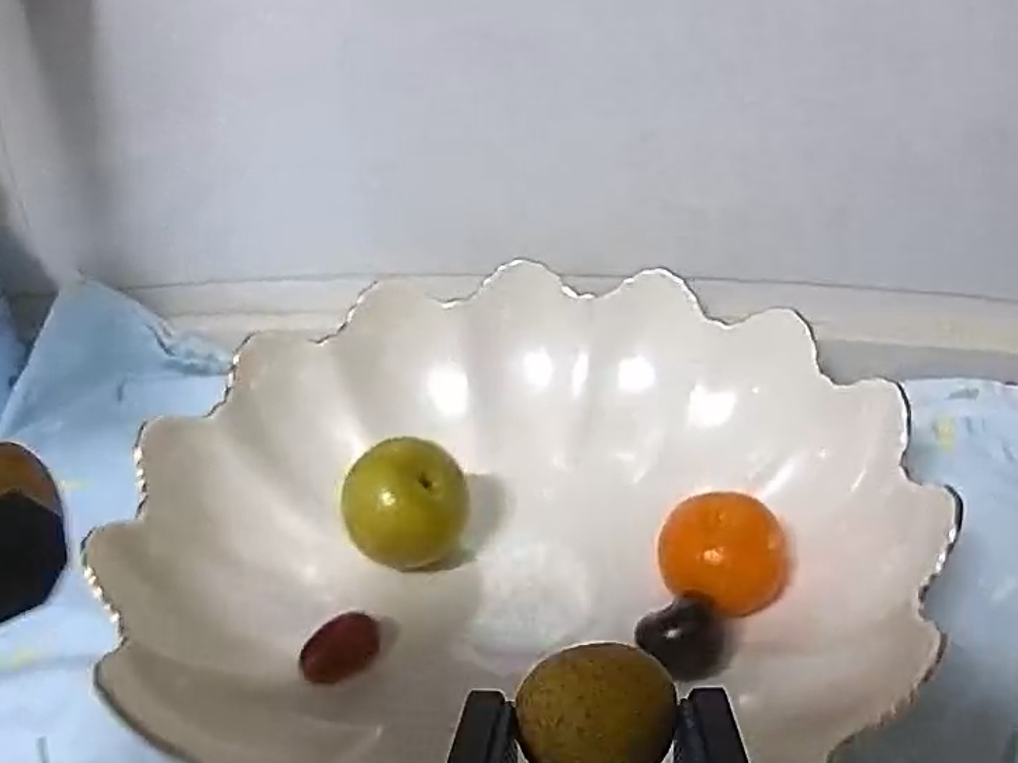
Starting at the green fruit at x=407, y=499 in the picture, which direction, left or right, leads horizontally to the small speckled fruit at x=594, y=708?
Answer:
right
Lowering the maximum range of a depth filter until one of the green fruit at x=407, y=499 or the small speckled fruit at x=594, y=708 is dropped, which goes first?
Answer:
the green fruit
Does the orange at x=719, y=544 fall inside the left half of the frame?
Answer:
no
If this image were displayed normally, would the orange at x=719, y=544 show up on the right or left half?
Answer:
right
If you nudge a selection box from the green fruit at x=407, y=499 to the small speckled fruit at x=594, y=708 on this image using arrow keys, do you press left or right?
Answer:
right
